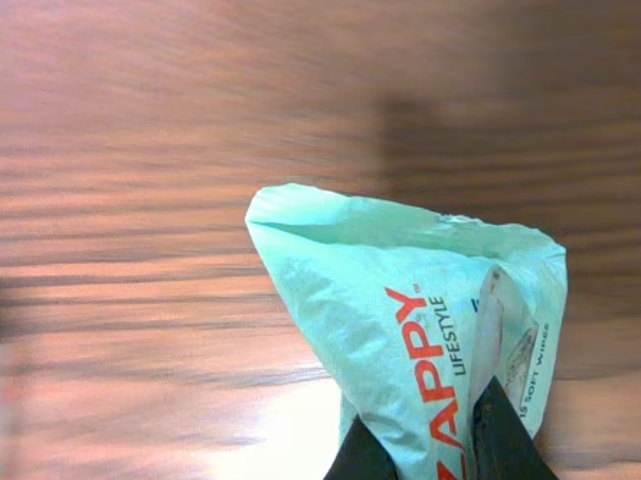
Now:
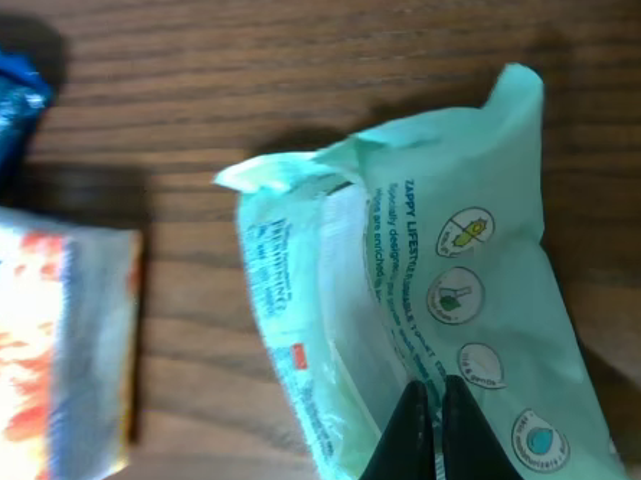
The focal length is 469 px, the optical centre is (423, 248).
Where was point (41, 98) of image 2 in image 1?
out of view
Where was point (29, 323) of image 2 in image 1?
out of view
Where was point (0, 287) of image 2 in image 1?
out of view
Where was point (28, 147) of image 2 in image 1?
out of view
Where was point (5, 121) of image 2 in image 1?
out of view
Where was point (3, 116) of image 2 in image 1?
out of view
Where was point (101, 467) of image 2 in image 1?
out of view
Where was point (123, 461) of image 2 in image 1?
out of view
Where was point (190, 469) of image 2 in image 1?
out of view
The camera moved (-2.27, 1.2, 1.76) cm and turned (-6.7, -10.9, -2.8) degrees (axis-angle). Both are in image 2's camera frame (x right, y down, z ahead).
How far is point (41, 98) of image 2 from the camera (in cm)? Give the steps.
Same point in image 1: out of view, so can't triangulate
Depth by eye ≈ 13.3 cm
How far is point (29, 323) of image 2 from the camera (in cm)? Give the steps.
Same point in image 1: out of view, so can't triangulate
Depth by eye ≈ 11.0 cm
